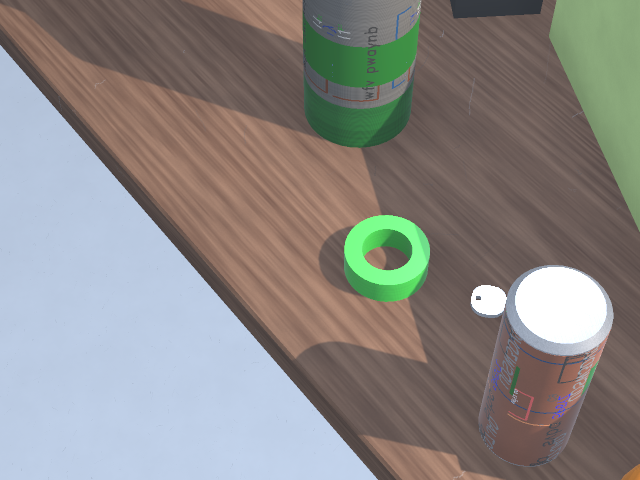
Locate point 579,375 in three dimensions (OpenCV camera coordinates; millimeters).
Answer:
(130, 68, 593)

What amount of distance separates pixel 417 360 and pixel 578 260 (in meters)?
0.131

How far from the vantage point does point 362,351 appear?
72.3cm

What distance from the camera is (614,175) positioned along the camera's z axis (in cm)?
80.2

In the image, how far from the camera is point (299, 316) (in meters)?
0.738

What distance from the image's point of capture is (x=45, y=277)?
5.619 ft

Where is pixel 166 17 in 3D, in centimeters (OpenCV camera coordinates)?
(-11.6, -16.8, 89.3)

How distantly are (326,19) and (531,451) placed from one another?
287mm

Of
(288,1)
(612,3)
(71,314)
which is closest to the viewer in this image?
(612,3)

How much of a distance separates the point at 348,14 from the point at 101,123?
0.212 metres

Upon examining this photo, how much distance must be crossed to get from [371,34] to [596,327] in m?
0.251

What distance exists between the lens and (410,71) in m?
0.785

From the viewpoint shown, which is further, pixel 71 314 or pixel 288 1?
pixel 71 314

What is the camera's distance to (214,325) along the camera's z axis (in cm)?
166.5

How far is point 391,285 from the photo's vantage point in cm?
72.9

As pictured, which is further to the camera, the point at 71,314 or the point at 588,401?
the point at 71,314

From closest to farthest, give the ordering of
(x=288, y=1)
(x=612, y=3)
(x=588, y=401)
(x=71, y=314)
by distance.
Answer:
1. (x=588, y=401)
2. (x=612, y=3)
3. (x=288, y=1)
4. (x=71, y=314)

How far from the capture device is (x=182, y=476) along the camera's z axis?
1531 millimetres

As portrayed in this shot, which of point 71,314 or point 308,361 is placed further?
point 71,314

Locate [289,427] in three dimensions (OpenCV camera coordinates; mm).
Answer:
(-41, 249, 1573)

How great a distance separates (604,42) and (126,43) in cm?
34.6

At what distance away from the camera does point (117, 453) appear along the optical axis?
61.04 inches

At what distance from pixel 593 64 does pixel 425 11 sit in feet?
0.494
